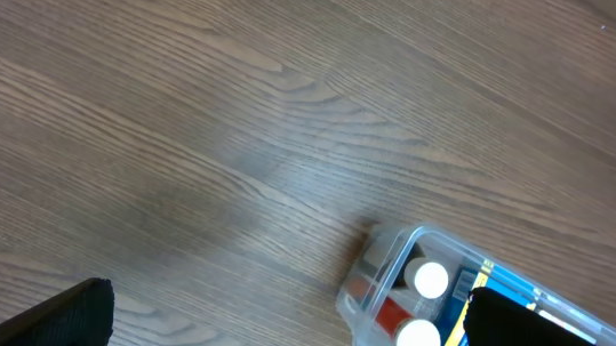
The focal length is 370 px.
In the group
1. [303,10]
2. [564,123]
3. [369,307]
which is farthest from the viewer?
[564,123]

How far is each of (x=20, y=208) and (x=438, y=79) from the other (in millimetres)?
459

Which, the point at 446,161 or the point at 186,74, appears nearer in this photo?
the point at 186,74

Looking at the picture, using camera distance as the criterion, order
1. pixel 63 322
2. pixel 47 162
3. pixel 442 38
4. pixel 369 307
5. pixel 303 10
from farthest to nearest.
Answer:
pixel 442 38, pixel 303 10, pixel 47 162, pixel 369 307, pixel 63 322

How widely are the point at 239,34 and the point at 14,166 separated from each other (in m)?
0.254

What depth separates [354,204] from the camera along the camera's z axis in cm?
41.3

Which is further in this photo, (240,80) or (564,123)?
(564,123)

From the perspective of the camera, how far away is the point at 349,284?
0.399m

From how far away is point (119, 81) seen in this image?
0.357 m

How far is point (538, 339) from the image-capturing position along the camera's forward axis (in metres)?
0.071

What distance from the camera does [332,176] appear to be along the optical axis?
407mm

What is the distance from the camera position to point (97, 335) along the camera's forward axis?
0.287ft

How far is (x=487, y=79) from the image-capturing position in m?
0.450

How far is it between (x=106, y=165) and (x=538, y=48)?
1.690 feet

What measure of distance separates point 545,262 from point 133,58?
20.85 inches

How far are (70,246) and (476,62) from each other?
0.485 m

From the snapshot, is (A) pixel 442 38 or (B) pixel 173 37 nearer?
(B) pixel 173 37

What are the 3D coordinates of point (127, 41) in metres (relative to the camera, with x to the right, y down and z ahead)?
(-0.181, -0.131, 0.359)

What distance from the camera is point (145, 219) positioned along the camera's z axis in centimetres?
36.4

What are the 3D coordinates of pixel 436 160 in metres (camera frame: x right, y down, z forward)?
(0.147, -0.015, 0.435)

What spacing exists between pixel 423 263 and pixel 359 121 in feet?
0.567

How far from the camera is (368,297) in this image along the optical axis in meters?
0.327

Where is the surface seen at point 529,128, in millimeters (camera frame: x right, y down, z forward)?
(270, -54, 463)
